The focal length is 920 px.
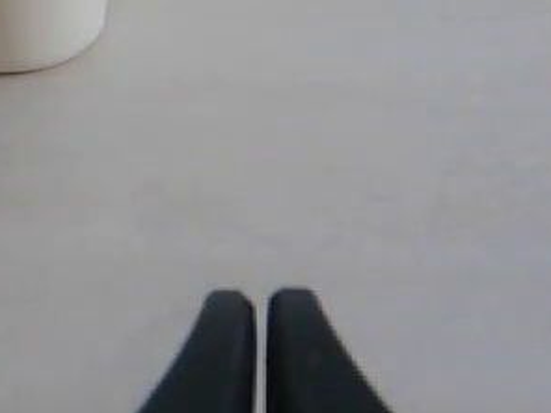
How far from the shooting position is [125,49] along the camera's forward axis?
49.7cm

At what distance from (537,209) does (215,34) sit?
20.7 cm

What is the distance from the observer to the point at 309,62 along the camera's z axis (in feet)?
1.63

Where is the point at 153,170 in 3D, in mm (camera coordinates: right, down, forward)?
(-56, -17, 421)

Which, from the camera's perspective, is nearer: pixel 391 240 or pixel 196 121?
pixel 391 240

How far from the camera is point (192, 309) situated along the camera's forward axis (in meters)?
0.36

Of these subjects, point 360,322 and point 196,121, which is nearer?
point 360,322

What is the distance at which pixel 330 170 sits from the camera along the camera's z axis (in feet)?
1.40

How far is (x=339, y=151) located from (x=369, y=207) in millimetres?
41

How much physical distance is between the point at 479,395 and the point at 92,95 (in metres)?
0.24

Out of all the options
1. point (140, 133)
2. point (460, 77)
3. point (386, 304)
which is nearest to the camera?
point (386, 304)

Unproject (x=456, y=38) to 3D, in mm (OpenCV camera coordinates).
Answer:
(105, -97, 523)

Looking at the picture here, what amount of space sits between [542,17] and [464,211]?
0.19 metres

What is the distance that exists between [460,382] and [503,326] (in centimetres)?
3.4

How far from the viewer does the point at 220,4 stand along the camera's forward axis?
0.54m

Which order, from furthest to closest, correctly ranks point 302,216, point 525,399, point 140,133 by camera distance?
point 140,133 → point 302,216 → point 525,399

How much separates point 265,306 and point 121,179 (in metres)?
0.31

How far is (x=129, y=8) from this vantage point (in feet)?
1.75

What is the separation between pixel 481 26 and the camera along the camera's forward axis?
533 millimetres

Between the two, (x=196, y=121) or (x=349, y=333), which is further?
(x=196, y=121)

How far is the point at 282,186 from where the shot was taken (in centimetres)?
41.6

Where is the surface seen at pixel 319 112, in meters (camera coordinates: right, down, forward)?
(0.022, -0.047, 0.460)

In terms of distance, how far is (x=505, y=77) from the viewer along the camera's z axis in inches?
19.39
